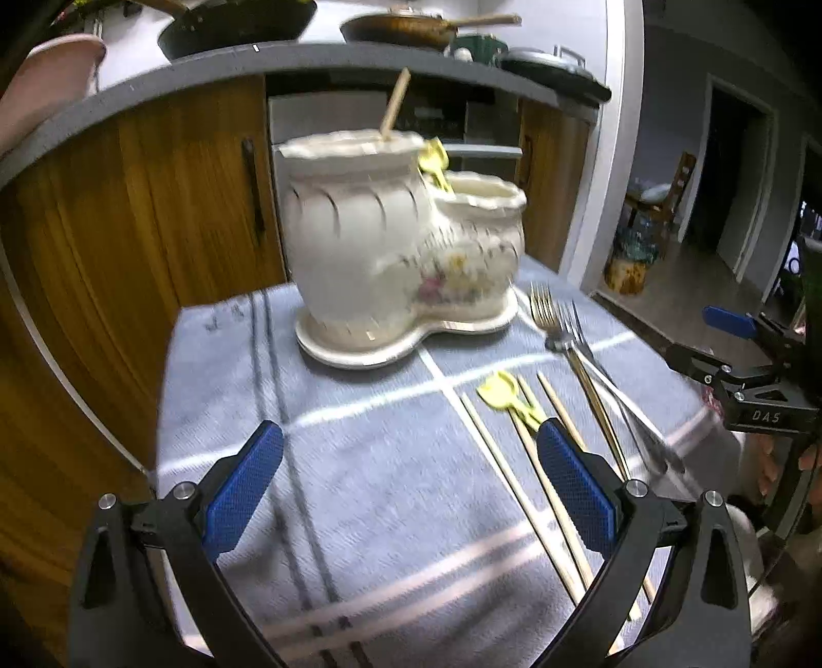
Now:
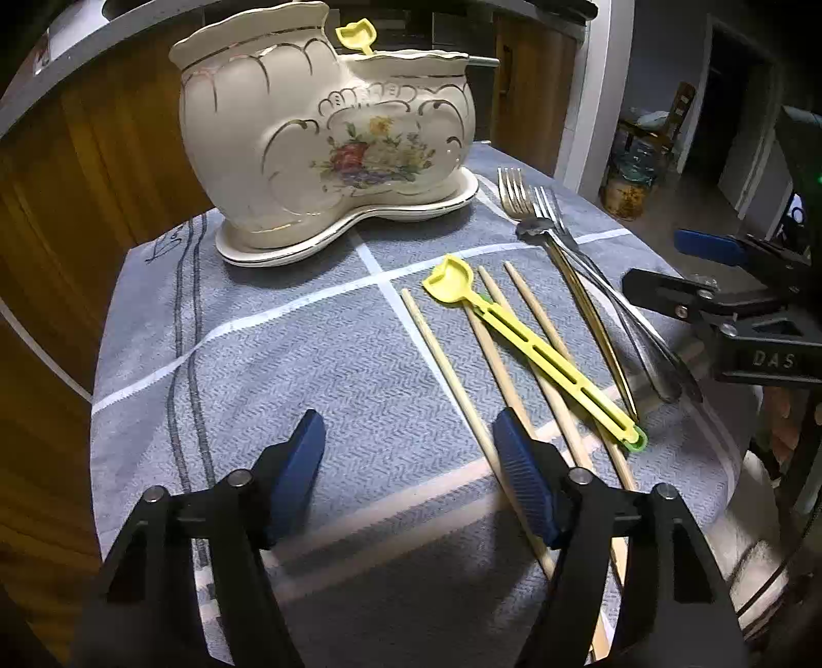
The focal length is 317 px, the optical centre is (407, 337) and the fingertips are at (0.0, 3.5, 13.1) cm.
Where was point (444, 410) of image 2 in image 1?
[499, 489]
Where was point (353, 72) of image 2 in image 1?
[439, 210]
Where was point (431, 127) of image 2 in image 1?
[495, 266]
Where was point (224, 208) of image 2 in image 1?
[313, 308]
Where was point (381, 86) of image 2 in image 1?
[461, 225]
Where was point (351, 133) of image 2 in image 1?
[435, 267]
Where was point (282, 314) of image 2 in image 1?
[365, 409]
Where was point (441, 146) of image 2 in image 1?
[500, 280]
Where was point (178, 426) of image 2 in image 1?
[280, 498]
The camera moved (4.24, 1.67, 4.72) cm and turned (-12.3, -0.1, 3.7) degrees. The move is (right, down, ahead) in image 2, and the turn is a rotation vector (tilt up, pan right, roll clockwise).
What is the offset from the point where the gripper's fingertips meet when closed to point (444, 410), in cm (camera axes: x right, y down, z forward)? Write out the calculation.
In image 1: (499, 489)
Lens distortion: too large to triangulate
Depth ~ 13.0 cm
Right of the camera = (x - centre x) * depth / focal length = (444 - 407) * 13.0 / 317 = 1.5 cm
Down from the camera = (y - centre y) * depth / focal length = (410 - 337) * 13.0 / 317 = 3.0 cm
From the fingertips = (right, down, depth) - fingertips = (1.5, 3.0, 13.0) - (0.0, 3.5, 13.1) = (1.5, -0.5, -0.1) cm
Between the fingers? yes
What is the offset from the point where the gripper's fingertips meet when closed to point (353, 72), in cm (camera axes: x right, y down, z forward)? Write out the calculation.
In image 1: (439, 210)
Lens distortion: too large to triangulate
Depth ~ 11.9 cm
Right of the camera ~ -2.8 cm
Down from the camera ~ -13.7 cm
From the fingertips = (right, down, depth) - fingertips = (-2.8, -13.7, 11.9) - (0.0, 3.5, 13.1) = (-2.8, -17.2, -1.2) cm
Between the fingers? no
